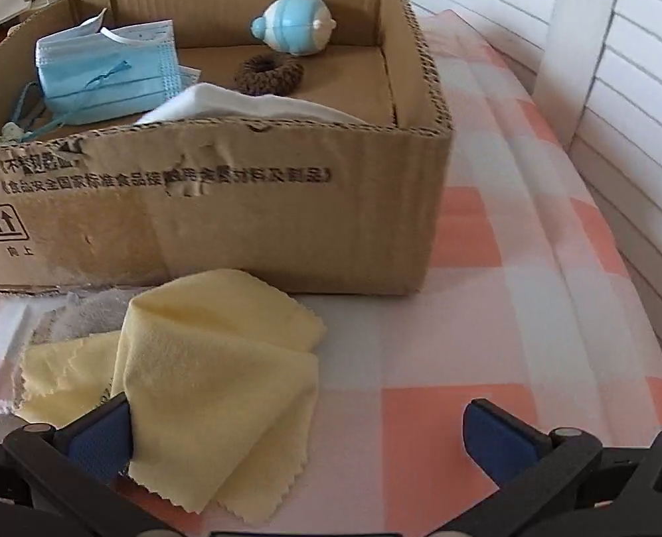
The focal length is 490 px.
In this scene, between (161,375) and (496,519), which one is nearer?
(496,519)

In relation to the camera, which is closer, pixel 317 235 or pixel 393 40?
pixel 317 235

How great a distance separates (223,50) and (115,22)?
3.73 inches

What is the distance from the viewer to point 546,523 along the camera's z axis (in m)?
0.06

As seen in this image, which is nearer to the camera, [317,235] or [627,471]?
[627,471]

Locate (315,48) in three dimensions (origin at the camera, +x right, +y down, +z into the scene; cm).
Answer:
(-0.9, -15.2, 31.8)

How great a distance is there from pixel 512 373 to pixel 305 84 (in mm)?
217

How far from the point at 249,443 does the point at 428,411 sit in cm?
6.8

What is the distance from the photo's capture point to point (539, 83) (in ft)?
1.11

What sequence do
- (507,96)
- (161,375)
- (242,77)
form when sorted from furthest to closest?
1. (507,96)
2. (242,77)
3. (161,375)

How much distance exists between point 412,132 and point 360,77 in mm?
188

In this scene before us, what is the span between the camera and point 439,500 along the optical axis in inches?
5.56

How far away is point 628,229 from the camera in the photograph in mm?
306

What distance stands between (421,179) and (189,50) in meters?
0.28

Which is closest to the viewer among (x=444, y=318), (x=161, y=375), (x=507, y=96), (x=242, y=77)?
(x=161, y=375)

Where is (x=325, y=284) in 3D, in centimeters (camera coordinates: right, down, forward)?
(-0.2, 0.6, 18.7)

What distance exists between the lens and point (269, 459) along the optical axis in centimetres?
13.6

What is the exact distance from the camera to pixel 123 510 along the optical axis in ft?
0.20

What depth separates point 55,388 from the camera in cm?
13.0

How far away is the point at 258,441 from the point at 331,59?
27.8cm

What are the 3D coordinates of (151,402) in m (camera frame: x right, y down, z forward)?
(-0.046, 0.034, 0.118)

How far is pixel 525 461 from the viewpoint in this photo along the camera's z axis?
0.10m

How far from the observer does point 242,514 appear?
0.422ft
